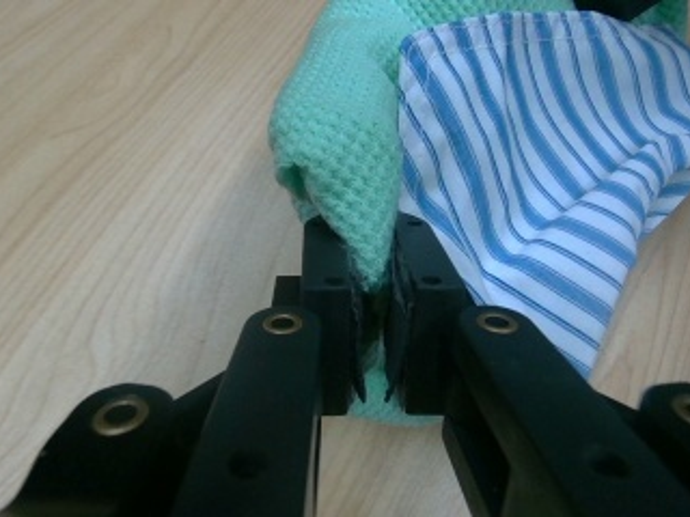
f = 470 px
I need the actual distance from the spot at <117, 130> to the spot at <421, 235>, not the on-screen one.
It comes to 15.7 centimetres.
Which of the two, the spot at <326, 429> or the spot at <117, 130>, is further from the camera?
The spot at <117, 130> is further.
20 centimetres — is the spot at <421, 235> closer than that to the camera? Reply YES or NO.
YES
So how far is the spot at <428, 483> from the spot at <246, 29>?
Roughly 20.9 centimetres.
